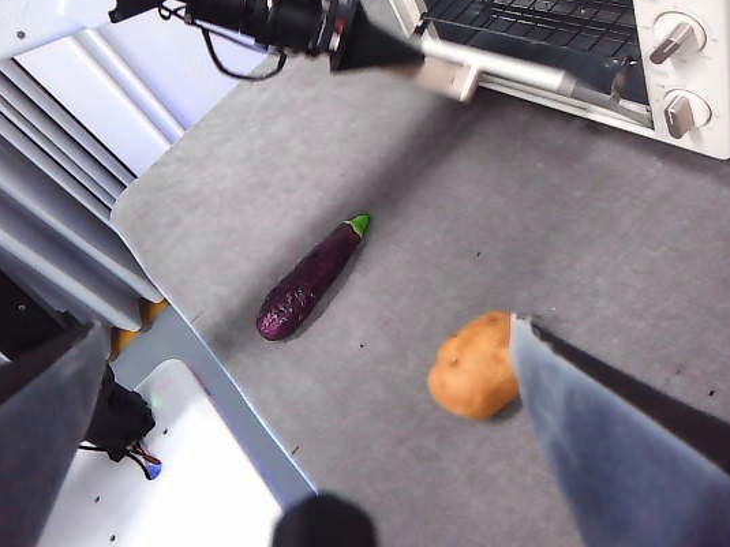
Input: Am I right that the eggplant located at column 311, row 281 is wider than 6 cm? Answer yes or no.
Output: No.
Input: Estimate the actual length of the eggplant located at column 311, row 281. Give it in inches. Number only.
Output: 6.8
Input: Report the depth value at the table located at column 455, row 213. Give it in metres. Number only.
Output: 0.625
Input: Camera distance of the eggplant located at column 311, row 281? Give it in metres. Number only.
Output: 0.623
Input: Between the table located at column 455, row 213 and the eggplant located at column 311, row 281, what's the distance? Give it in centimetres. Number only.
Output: 16.1
